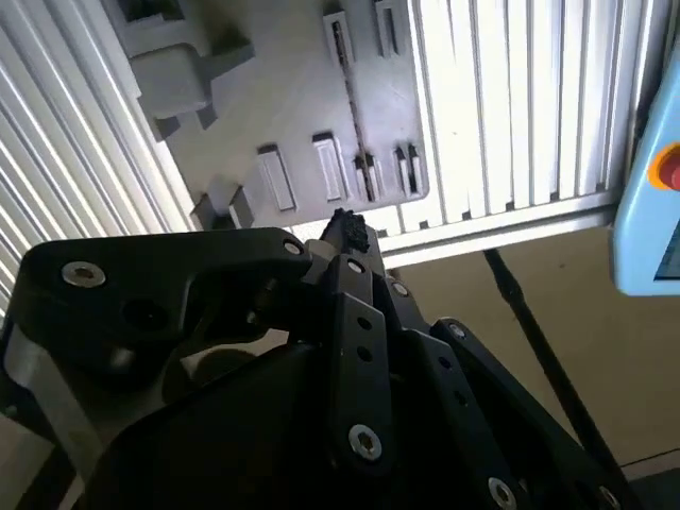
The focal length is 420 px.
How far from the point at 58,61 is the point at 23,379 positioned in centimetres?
34.8

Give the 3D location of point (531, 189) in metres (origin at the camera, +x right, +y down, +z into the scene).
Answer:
(0.173, -0.058, 0.376)

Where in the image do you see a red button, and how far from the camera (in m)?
(670, 169), 0.307 m

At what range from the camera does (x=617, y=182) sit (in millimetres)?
369

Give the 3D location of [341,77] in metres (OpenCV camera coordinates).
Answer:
(0.002, -0.135, 0.319)

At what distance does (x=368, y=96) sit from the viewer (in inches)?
12.85

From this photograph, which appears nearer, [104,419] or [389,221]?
[104,419]

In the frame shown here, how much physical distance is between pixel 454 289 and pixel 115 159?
1210 mm

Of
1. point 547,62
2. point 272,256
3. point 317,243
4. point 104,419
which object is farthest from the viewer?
point 547,62

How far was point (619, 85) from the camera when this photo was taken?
0.326 m

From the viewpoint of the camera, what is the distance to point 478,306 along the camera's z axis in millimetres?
1435

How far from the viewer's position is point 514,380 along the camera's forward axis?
103 mm

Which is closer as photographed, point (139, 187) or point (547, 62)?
point (547, 62)

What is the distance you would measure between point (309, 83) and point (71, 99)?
0.194 metres

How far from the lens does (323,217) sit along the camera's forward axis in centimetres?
38.1

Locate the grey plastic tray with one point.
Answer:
(288, 86)

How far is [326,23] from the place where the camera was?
281 mm

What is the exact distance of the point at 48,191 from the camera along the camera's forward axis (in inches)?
14.91
